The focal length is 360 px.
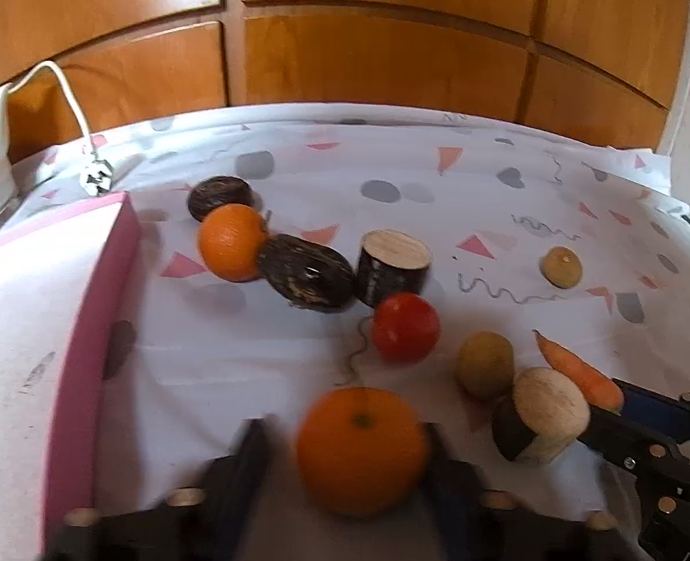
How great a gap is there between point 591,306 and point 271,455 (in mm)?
206

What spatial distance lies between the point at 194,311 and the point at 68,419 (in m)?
0.081

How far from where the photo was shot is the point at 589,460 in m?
0.110

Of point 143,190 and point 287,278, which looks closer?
point 287,278

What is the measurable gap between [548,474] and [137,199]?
30.1cm

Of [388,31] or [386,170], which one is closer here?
[386,170]

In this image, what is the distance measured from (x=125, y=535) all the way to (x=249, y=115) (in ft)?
1.332

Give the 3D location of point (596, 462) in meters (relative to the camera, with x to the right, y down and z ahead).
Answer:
(0.109, 0.072, 0.109)

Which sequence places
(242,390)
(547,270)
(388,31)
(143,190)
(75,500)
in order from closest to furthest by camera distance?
1. (75,500)
2. (242,390)
3. (547,270)
4. (143,190)
5. (388,31)

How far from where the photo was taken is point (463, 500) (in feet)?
0.228

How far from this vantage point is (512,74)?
0.398 m

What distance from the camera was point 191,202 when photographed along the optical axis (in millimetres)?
216

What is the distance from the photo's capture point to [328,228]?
0.227 m

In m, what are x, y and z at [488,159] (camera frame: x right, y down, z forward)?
(0.134, -0.118, 0.305)

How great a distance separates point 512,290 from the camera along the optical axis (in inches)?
7.64

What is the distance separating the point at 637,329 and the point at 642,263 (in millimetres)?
118

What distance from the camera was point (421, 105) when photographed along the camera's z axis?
421 millimetres

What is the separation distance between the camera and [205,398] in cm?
12.3

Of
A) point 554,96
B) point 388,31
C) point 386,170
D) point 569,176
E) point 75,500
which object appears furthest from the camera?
point 554,96

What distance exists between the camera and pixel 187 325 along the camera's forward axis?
0.151m

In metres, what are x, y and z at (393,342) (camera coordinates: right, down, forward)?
(0.019, 0.024, 0.138)

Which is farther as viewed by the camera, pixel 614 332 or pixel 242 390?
pixel 614 332

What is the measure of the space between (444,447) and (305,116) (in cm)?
38.7
